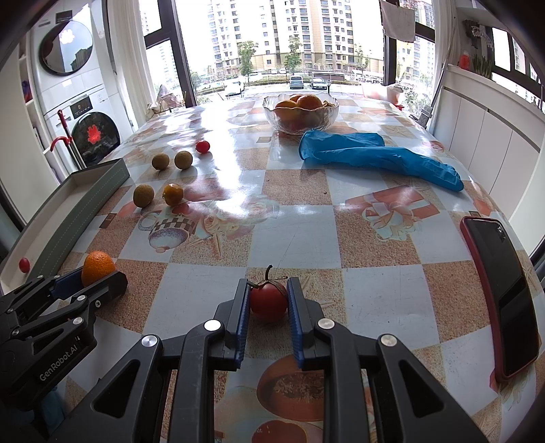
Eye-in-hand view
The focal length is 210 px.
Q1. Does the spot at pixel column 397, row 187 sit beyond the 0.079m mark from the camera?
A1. yes

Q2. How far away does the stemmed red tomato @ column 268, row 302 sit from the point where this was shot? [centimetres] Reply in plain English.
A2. From the viewpoint of this photo, the stemmed red tomato @ column 268, row 302 is 10.6cm away.

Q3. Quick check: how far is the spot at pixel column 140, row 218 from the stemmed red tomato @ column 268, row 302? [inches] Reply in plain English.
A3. As the crow flies, the spot at pixel column 140, row 218 to the stemmed red tomato @ column 268, row 302 is 7.0in.

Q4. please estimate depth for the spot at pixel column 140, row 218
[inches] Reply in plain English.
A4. The distance from the camera to the spot at pixel column 140, row 218 is 7.9in.

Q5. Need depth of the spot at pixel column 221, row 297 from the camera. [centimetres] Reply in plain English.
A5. The distance between the lens and the spot at pixel column 221, row 297 is 13.2cm.

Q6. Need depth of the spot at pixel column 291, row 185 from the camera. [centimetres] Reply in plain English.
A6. The z-distance from the camera to the spot at pixel column 291, row 185 is 20.7cm.

